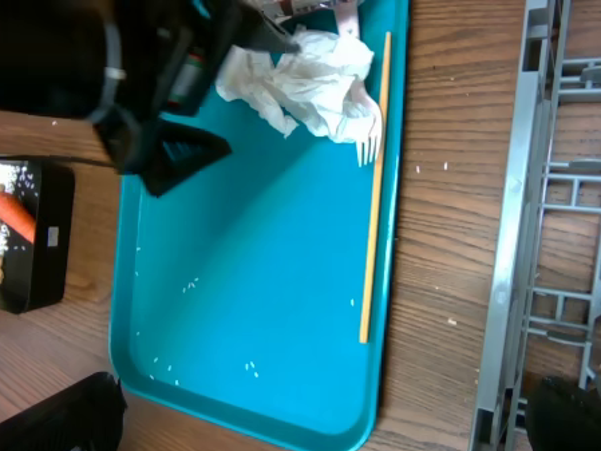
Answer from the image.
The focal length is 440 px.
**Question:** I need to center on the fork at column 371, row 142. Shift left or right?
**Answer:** Right!

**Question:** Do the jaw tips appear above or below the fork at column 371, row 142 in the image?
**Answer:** Below.

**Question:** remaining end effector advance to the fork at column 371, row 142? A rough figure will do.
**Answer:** Approx. 0.26 meters.

